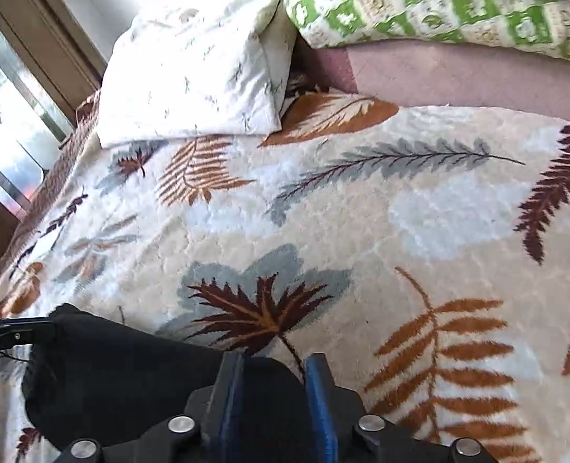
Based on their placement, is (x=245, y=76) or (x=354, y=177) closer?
(x=354, y=177)

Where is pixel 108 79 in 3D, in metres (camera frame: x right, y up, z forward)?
(-0.331, 0.306, 0.514)

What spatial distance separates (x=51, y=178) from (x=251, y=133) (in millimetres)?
517

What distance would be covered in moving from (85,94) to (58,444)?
1128 millimetres

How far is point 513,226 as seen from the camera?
205mm

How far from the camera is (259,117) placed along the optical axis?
39.4 centimetres

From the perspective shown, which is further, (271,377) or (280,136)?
(280,136)

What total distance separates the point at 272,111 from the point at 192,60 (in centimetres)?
13.9

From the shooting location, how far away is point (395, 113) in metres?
0.352

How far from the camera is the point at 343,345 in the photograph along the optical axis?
19.5 centimetres

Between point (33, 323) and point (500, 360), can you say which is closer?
point (500, 360)

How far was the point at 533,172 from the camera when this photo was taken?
23.0 centimetres

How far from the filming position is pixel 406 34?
1.026 feet

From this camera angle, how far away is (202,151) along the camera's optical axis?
1.393 feet

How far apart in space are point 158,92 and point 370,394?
0.464 meters

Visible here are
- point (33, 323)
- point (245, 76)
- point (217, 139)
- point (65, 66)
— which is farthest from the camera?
point (65, 66)

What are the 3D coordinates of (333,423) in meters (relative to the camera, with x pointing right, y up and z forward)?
(0.013, -0.050, 0.074)

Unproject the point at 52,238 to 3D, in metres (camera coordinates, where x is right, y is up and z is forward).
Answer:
(-0.389, 0.001, 0.450)

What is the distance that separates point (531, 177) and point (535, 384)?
0.181 meters

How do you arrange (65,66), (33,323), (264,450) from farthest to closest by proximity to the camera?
(65,66) > (33,323) > (264,450)

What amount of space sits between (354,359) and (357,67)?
0.374m

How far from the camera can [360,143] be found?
0.328 meters

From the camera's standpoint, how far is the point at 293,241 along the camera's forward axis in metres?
0.268
